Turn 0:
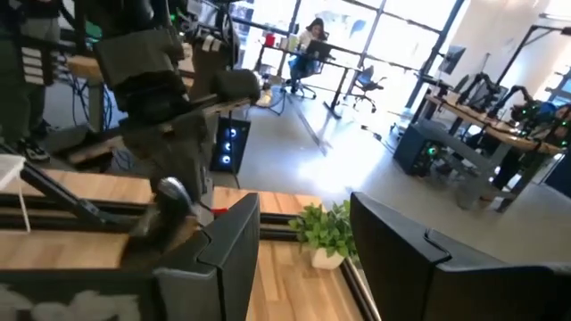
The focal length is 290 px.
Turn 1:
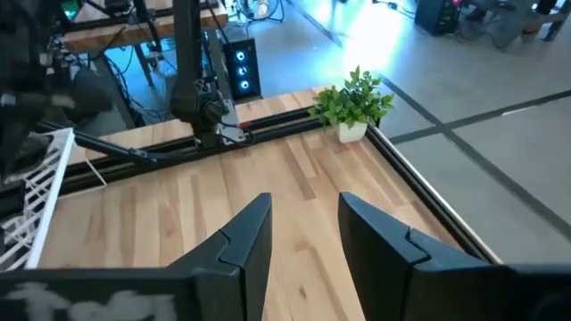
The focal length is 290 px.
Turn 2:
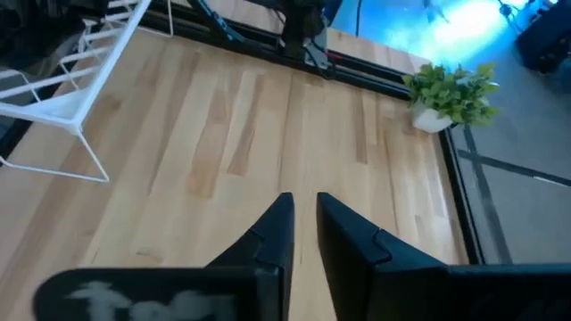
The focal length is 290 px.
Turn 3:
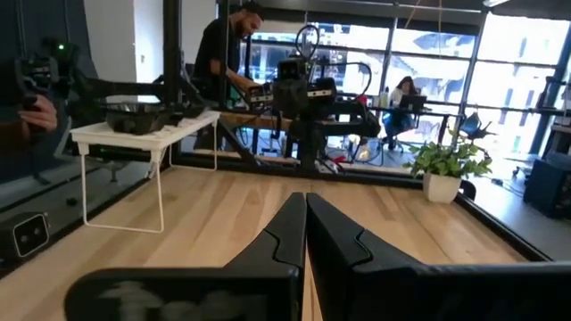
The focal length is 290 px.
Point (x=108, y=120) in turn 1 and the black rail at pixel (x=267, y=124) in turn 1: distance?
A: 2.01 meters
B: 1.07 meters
A

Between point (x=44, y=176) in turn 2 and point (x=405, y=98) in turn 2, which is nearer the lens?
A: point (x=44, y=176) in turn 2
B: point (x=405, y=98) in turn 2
A

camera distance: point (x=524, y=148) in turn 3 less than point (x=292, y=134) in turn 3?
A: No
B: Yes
A

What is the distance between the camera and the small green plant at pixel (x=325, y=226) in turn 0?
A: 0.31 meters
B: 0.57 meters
B

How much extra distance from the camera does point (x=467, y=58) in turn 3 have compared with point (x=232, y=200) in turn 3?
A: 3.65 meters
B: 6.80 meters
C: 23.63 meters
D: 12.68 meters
A

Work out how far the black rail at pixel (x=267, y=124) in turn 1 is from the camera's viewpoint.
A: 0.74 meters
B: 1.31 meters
A

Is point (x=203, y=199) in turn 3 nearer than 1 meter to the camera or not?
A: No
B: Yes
B

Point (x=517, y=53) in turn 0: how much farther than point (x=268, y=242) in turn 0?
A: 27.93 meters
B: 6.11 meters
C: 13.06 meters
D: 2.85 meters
D

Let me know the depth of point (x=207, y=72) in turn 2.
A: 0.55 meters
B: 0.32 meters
A

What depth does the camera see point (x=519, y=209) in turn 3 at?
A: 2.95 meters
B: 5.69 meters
A

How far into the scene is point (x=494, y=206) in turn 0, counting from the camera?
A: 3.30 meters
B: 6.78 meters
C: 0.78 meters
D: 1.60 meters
A

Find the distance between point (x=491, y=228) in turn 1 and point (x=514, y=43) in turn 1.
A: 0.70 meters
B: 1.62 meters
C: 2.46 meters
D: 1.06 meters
C

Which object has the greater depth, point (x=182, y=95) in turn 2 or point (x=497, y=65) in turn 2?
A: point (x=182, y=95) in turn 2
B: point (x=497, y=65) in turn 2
B

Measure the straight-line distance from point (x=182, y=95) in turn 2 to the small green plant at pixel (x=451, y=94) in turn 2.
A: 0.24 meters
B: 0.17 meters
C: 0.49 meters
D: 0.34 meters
C

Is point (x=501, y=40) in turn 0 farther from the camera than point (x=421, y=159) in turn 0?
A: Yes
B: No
A

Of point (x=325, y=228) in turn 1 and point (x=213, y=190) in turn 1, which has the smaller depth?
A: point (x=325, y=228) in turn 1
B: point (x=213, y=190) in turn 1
A

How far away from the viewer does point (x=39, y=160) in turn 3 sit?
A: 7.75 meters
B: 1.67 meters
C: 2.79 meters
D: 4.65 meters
C

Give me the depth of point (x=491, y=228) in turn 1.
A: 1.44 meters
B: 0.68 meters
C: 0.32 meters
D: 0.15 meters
A

